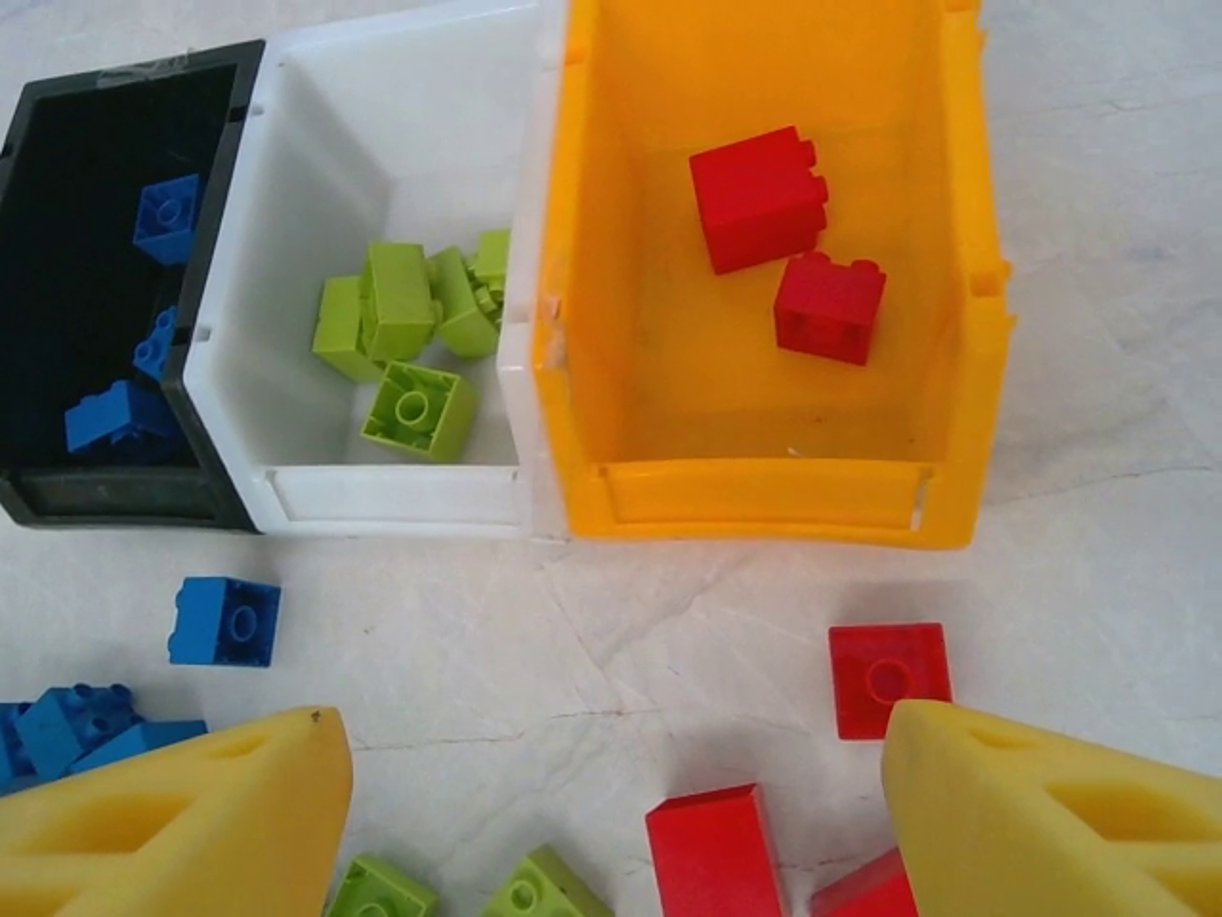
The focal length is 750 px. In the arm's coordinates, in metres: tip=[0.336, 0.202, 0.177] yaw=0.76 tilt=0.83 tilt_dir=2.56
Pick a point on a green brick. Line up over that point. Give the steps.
Green brick: at (545, 889)
Spot straight below the gripper: (736, 731)
Offset right in the picture ≈ -0.059 m
Offset up in the picture ≈ -0.045 m
Picture right, in the arm's axes = (cos(yaw), sin(yaw)) = (cos(0.76), sin(0.76)) = (0.725, 0.689)
Picture up, in the arm's axes = (-sin(yaw), cos(yaw)) = (-0.689, 0.725)
Move = offset right × picture right + offset up × picture up = -0.059 × (0.725, 0.689) + (-0.045) × (-0.689, 0.725) = (-0.012, -0.073) m
New position = tip + move = (0.336, 0.202) + (-0.012, -0.073) = (0.324, 0.129) m
Length of the move = √((-0.012)² + (-0.073)²) = 0.074 m
Lined up before moving (within 0.02 m)? 0.074 ≥ 0.02, so no
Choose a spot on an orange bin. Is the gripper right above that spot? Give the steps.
Orange bin: at (690, 428)
Spot straight below the gripper: (736, 731)
Offset right in the picture ≈ -0.009 m
Offset up in the picture ≈ 0.104 m
Picture right, in the arm's axes = (cos(yaw), sin(yaw)) = (cos(0.76), sin(0.76)) = (0.725, 0.689)
Picture up, in the arm's axes = (-sin(yaw), cos(yaw)) = (-0.689, 0.725)
Move = offset right × picture right + offset up × picture up = -0.009 × (0.725, 0.689) + 0.104 × (-0.689, 0.725) = (-0.078, 0.069) m
New position = tip + move = (0.336, 0.202) + (-0.078, 0.069) = (0.258, 0.271) m
Length of the move = √((-0.078)² + 0.069²) = 0.104 m
Lined up (within 0.02 m)? 0.104 ≥ 0.02, so no
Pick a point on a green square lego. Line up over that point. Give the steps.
Green square lego: at (422, 415)
Spot straight below the gripper: (736, 731)
Offset right in the picture ≈ -0.105 m
Offset up in the picture ≈ 0.111 m
Picture right, in the arm's axes = (cos(yaw), sin(yaw)) = (cos(0.76), sin(0.76)) = (0.725, 0.689)
Picture up, in the arm's axes = (-sin(yaw), cos(yaw)) = (-0.689, 0.725)
Move = offset right × picture right + offset up × picture up = -0.105 × (0.725, 0.689) + 0.111 × (-0.689, 0.725) = (-0.153, 0.008) m
New position = tip + move = (0.336, 0.202) + (-0.153, 0.008) = (0.183, 0.210) m
Length of the move = √((-0.153)² + 0.008²) = 0.153 m
Lined up before moving (within 0.02 m)? 0.153 ≥ 0.02, so no
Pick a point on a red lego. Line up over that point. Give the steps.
Red lego: at (760, 199)
Spot straight below the gripper: (736, 731)
Offset right in the picture ≈ 0.024 m
Offset up in the picture ≈ 0.172 m
Picture right, in the arm's axes = (cos(yaw), sin(yaw)) = (cos(0.76), sin(0.76)) = (0.725, 0.689)
Picture up, in the arm's axes = (-sin(yaw), cos(yaw)) = (-0.689, 0.725)
Move = offset right × picture right + offset up × picture up = 0.024 × (0.725, 0.689) + 0.172 × (-0.689, 0.725) = (-0.101, 0.141) m
New position = tip + move = (0.336, 0.202) + (-0.101, 0.141) = (0.235, 0.343) m
Length of the move = √((-0.101)² + 0.141²) = 0.173 m
Lined up before moving (within 0.02 m)? 0.173 ≥ 0.02, so no
